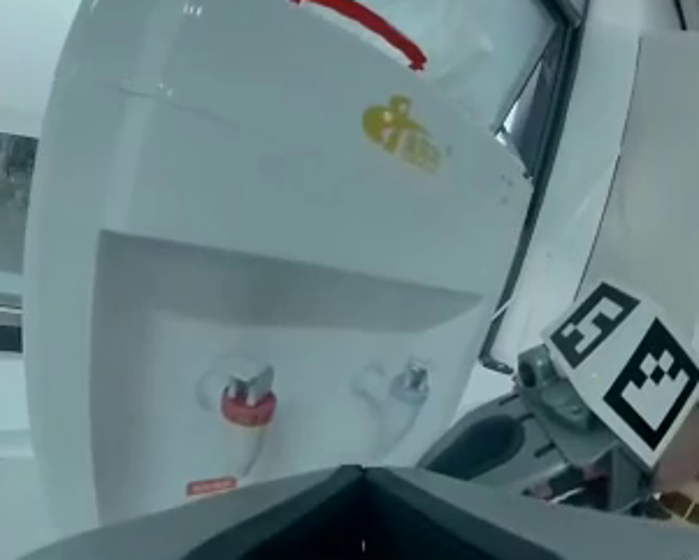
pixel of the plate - not in the image
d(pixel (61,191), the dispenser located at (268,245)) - 8.1 centimeters
